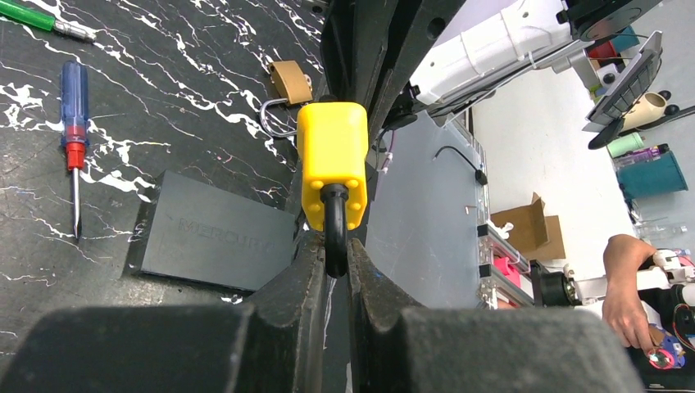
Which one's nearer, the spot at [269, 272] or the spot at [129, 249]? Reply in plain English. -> The spot at [129, 249] is closer.
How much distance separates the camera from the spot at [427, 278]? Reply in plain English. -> Roughly 65.8 cm.
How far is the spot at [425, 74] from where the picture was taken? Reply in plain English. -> Its depth is about 48.6 cm.
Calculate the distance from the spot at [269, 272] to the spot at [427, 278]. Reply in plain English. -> Roughly 36.6 cm.
